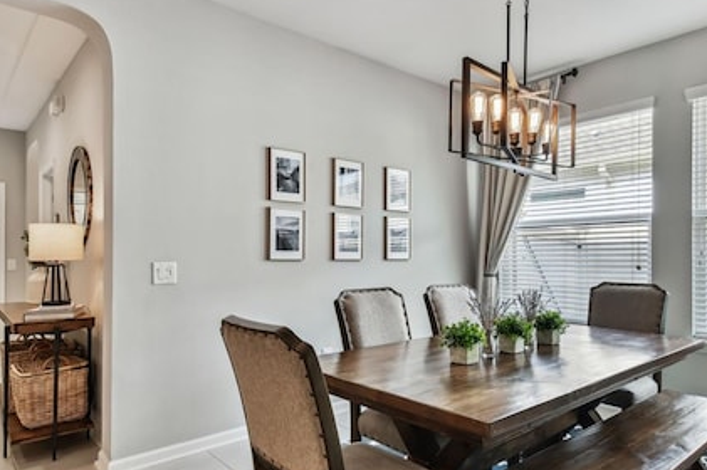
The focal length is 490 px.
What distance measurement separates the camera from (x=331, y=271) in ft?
11.8

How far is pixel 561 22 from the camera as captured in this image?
3272 mm

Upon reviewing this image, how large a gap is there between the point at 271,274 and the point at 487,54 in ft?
7.54

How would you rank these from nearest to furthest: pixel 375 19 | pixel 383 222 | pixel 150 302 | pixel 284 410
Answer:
pixel 284 410 < pixel 150 302 < pixel 375 19 < pixel 383 222

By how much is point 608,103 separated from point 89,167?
149 inches

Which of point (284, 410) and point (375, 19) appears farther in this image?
point (375, 19)

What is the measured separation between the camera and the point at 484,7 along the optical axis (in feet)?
10.1

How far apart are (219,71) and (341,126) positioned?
0.99 meters

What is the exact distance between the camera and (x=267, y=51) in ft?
10.8

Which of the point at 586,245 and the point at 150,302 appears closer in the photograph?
the point at 150,302

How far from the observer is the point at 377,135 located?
394 centimetres

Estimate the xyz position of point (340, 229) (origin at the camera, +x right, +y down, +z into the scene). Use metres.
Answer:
(-0.10, -0.04, 3.63)

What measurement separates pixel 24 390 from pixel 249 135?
196 cm

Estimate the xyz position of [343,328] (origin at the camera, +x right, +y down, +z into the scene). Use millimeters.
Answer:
(-51, 490, 2571)

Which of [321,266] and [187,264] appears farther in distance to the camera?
[321,266]

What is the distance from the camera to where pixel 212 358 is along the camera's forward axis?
2.99 m

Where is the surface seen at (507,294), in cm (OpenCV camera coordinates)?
(143, 55, 453)

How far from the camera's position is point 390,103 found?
4.05m

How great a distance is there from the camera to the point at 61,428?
9.35ft

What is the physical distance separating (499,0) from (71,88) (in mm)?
3145

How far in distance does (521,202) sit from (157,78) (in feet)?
9.88

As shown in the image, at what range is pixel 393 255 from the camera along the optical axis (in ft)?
13.1

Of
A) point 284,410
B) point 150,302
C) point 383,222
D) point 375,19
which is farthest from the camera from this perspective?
point 383,222
